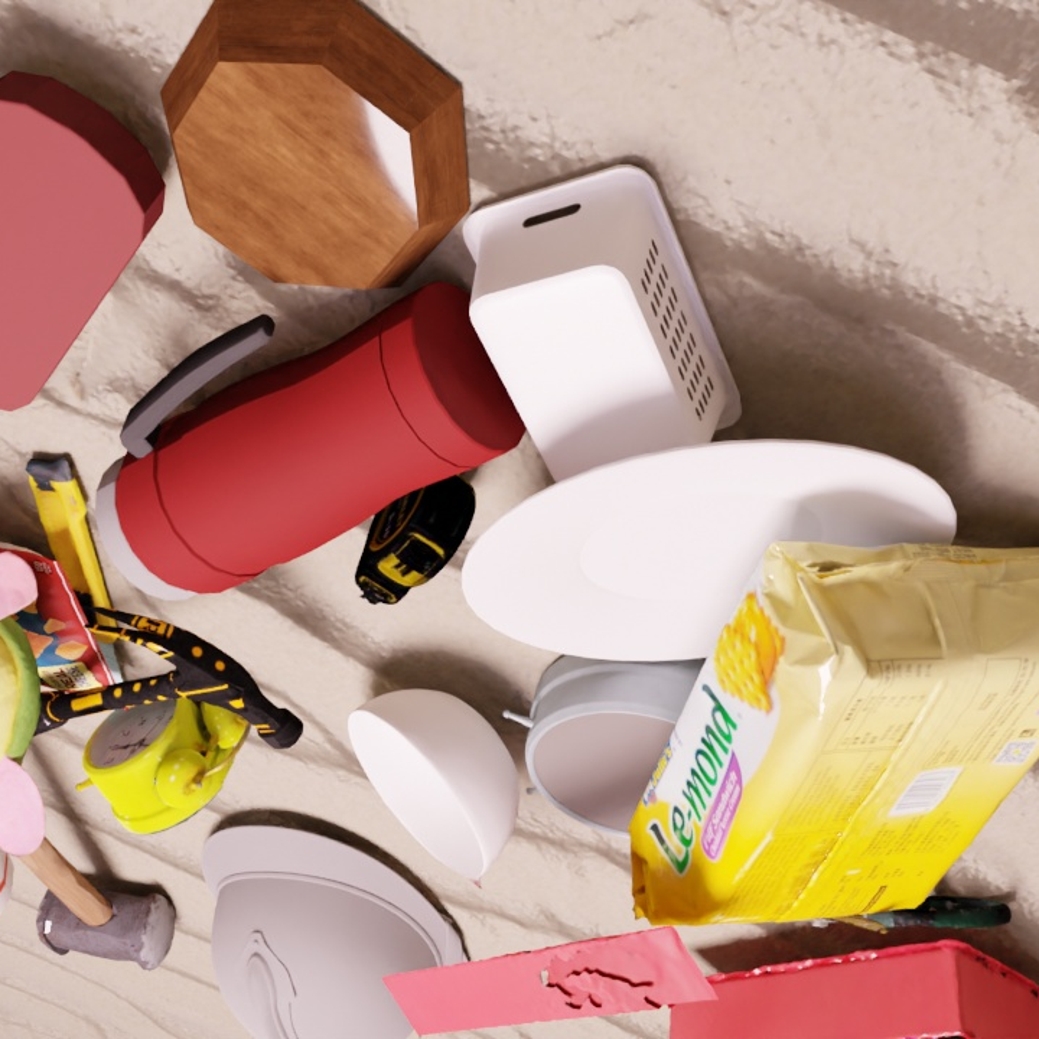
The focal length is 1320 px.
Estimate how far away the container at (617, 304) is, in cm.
53.1
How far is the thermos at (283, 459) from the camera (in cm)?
58.5
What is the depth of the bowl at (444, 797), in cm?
74.0
